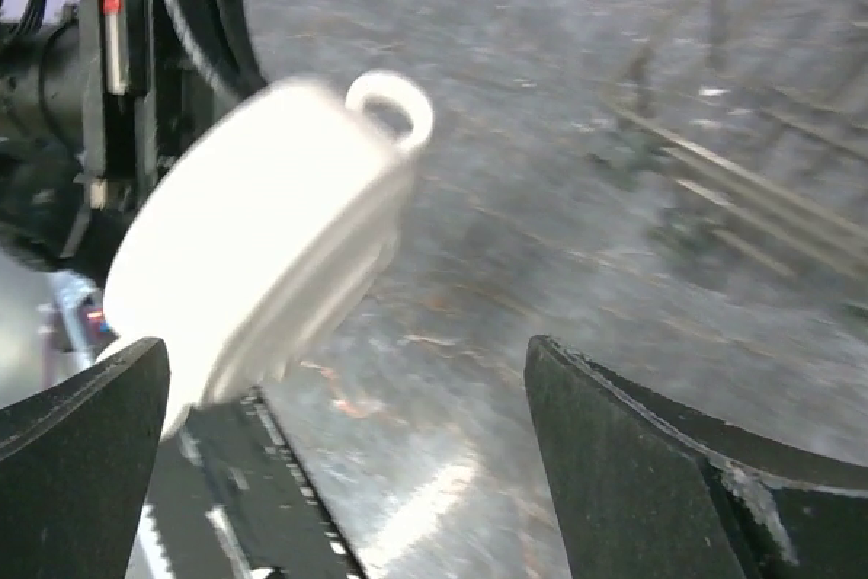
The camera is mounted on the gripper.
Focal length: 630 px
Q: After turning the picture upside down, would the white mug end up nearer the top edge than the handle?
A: Yes
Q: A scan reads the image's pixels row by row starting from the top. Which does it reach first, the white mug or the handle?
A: The handle
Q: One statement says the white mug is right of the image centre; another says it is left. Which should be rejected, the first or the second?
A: The first
